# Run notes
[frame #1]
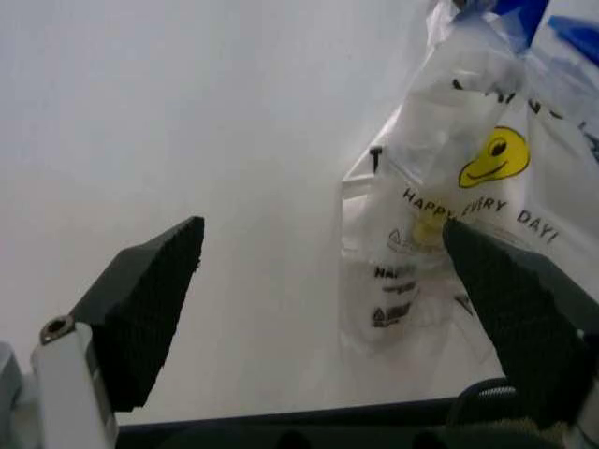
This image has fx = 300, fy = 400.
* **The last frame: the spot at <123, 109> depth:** 45.2 centimeters.
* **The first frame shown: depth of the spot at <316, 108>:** 46.7 centimeters.
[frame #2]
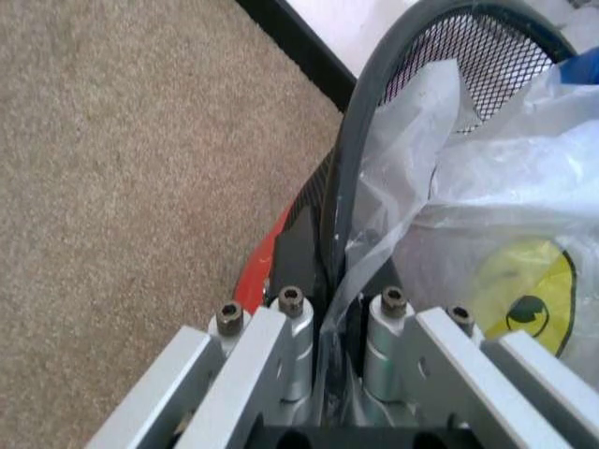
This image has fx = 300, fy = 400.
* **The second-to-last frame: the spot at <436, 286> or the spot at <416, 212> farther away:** The spot at <436, 286>.
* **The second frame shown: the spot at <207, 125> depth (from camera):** 36.1 centimeters.
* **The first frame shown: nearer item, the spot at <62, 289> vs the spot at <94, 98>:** The spot at <94, 98>.
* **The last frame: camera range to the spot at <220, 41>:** 38.6 centimeters.
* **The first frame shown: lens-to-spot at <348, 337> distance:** 51.9 centimeters.
